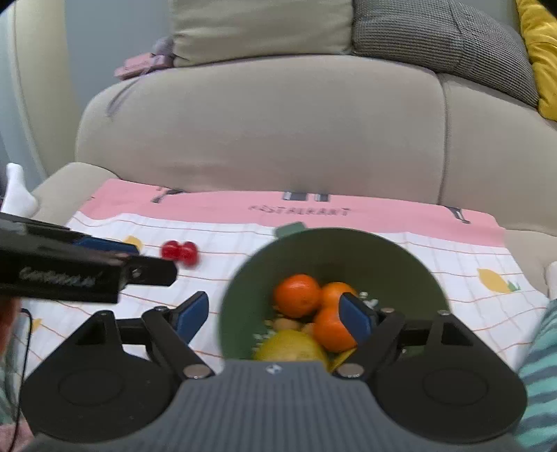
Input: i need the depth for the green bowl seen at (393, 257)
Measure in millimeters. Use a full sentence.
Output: Relative to the camera, the green bowl seen at (393, 257) sits at a depth of 245 millimeters.
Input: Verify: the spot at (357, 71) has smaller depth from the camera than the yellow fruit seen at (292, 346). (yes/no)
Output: no
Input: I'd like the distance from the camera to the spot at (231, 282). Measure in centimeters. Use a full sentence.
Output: Relative to the camera, the spot at (231, 282) sits at a depth of 22.0 centimeters.
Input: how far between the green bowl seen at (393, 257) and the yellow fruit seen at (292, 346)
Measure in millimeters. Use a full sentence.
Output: As the crow flies, the green bowl seen at (393, 257) to the yellow fruit seen at (292, 346) is 133 millimeters.
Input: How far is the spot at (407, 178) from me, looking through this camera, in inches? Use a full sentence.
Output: From the viewpoint of this photo, the spot at (407, 178) is 17.5 inches away.
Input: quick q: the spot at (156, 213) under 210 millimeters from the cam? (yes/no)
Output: no
